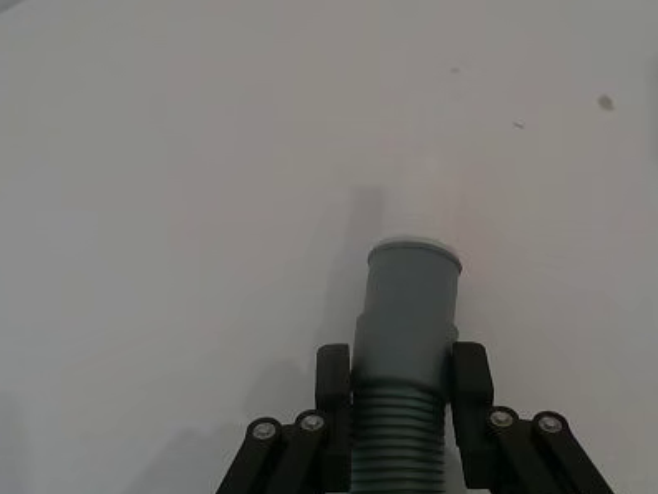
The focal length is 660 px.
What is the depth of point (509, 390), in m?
0.183
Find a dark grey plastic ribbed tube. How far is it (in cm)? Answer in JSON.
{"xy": [406, 332], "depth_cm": 16.7}
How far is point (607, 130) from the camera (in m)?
0.221
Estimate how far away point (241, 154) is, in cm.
23.3
